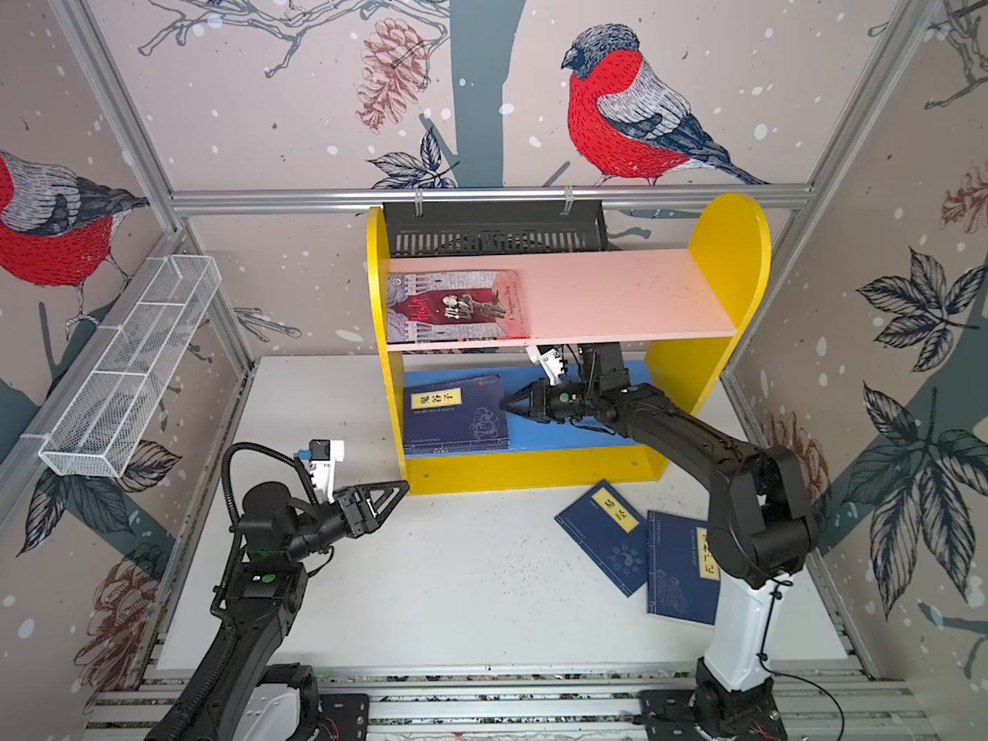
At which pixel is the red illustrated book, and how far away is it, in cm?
(468, 304), 72.4 cm
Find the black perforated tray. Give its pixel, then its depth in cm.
(545, 227), 95.7 cm
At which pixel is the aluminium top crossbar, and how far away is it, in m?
(744, 197), 0.678 m
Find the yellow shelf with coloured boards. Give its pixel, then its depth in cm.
(679, 317), 72.1 cm
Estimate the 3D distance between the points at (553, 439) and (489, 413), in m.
0.12
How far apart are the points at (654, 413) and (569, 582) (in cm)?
37.6
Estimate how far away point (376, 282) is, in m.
0.63
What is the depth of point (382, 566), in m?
0.90
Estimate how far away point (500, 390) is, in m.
0.92
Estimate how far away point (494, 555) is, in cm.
91.4
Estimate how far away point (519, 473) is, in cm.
100.7
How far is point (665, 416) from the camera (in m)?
0.66
